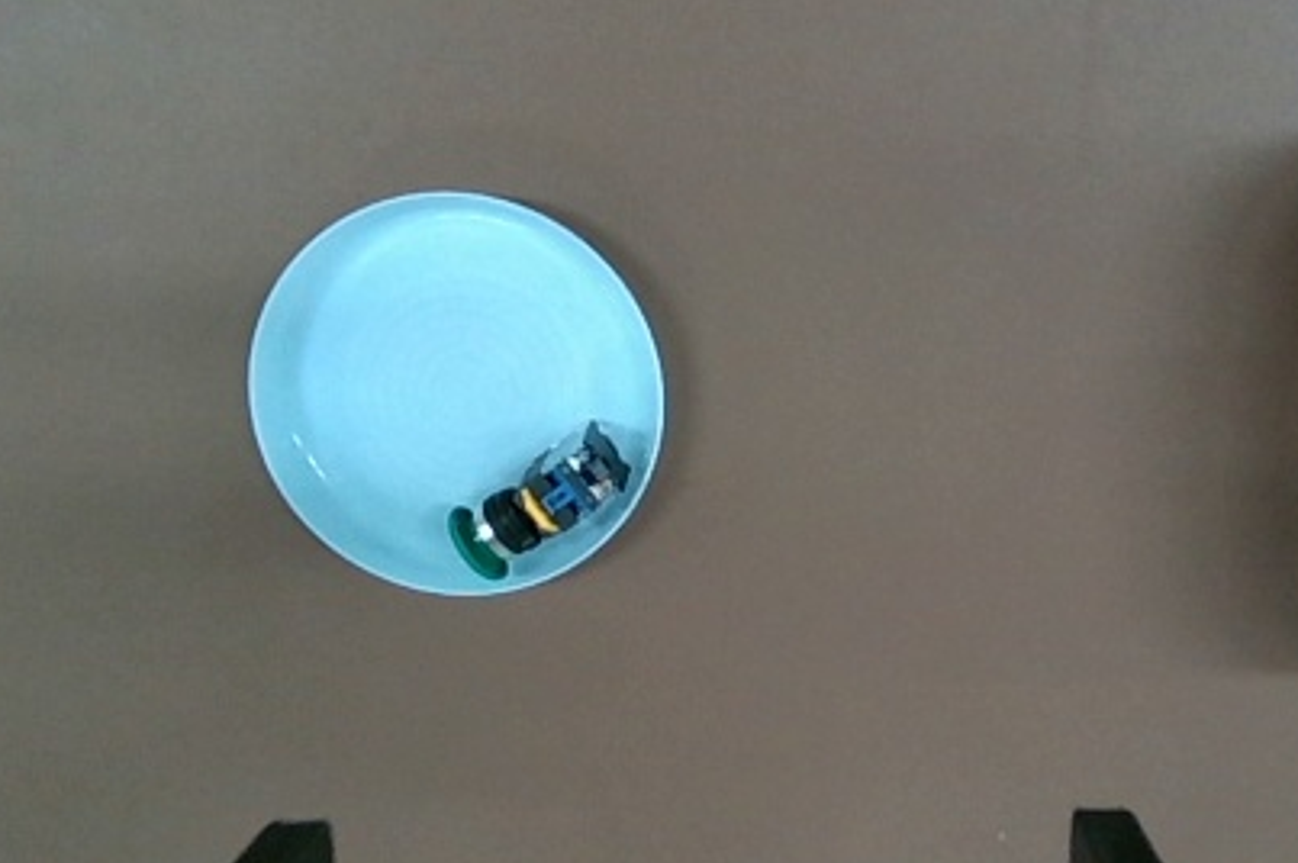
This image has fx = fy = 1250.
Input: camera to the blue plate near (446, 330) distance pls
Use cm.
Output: ~55.9 cm.
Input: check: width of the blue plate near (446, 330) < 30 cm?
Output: Yes.
